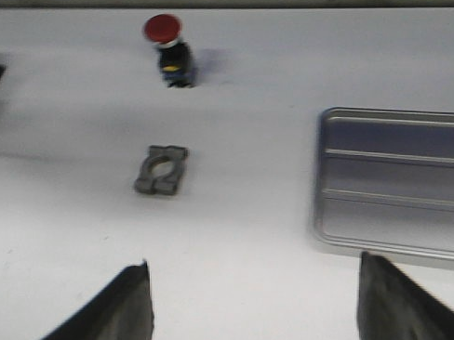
Operator: How far left/right must the TCP travel to sit in line with the grey tray at (435, 184) (centimetres)? Answer in JSON. Use signs: + is right.
Robot: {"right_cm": 16.3}
Operator: Would moving the gripper 10 cm in its pointing direction leave it still before the grey tray at (435, 184)? Answer in JSON.
Robot: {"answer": true}
